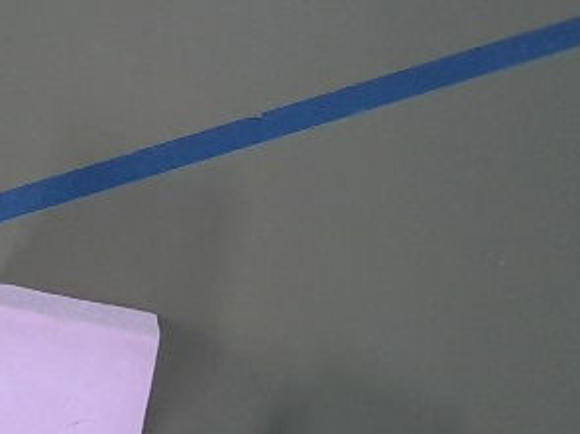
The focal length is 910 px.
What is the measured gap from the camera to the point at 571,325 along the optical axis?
345 millimetres

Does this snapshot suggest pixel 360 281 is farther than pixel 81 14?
Yes

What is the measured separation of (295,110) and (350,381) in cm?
9.9

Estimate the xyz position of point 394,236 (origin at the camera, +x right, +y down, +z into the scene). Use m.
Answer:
(0.036, 0.007, 0.333)

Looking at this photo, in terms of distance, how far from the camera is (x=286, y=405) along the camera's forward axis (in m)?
0.329

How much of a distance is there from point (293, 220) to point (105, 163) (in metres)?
0.070

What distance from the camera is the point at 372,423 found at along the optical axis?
1.096ft

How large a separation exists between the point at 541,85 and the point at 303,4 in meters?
0.089

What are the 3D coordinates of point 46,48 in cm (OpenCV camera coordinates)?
(-8.4, -5.9, 31.0)

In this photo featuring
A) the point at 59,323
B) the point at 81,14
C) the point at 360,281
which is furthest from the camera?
the point at 360,281

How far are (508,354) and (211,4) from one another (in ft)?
0.537

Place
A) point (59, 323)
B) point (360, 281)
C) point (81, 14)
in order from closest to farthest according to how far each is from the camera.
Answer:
point (59, 323) → point (81, 14) → point (360, 281)

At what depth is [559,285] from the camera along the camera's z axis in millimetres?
344

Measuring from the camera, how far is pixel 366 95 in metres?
0.330

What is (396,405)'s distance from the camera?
0.335 meters

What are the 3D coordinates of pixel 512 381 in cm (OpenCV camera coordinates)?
(7.9, 6.0, 34.2)

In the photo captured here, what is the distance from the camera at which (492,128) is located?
338 millimetres

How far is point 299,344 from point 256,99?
0.088 m

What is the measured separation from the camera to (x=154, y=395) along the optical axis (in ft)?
1.051

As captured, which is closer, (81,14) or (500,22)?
(81,14)

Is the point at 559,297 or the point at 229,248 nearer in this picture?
the point at 229,248

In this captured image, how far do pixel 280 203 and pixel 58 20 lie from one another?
10.0 cm

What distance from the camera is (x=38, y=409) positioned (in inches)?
10.15
